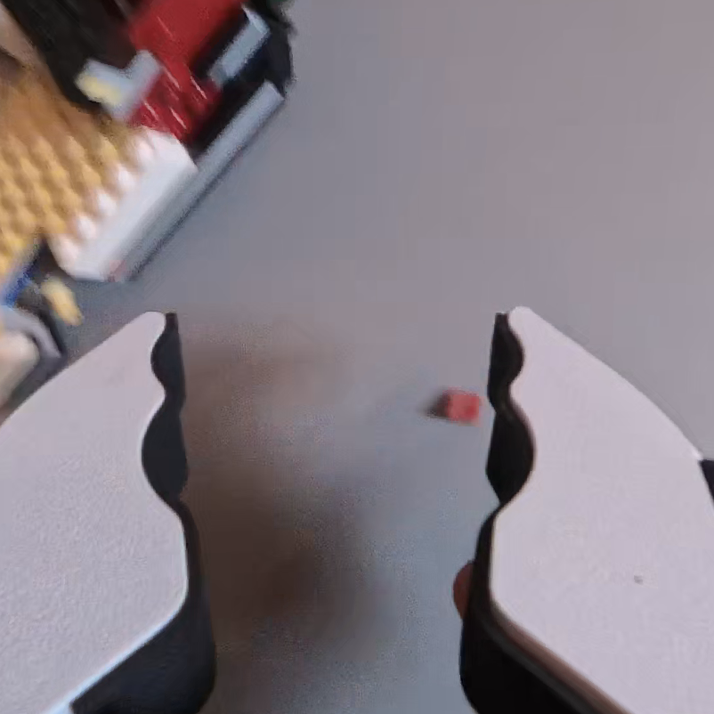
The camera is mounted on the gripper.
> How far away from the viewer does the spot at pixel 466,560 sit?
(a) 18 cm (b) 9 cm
a
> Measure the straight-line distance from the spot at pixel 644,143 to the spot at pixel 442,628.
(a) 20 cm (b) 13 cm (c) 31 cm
b
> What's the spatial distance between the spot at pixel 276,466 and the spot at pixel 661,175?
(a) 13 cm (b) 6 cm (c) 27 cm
a
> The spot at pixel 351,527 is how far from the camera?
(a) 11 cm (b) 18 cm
b
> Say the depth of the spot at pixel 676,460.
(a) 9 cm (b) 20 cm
a
